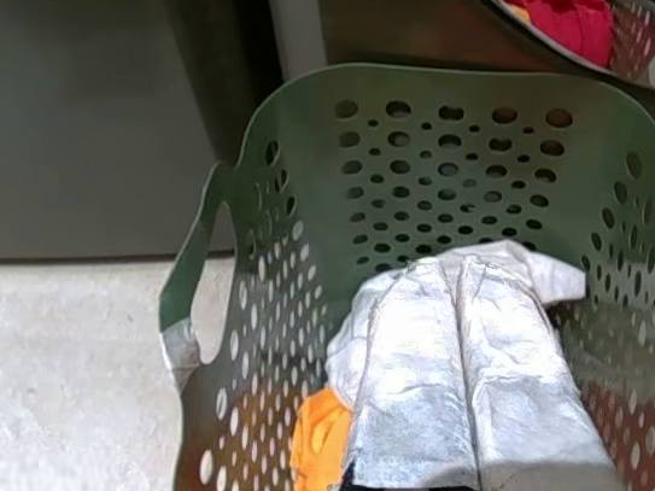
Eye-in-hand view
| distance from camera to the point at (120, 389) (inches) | 32 |
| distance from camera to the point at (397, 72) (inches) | 23 |
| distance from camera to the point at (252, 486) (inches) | 22 |
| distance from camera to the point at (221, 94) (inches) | 27 |
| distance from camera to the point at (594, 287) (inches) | 25 |
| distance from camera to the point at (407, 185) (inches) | 26 |
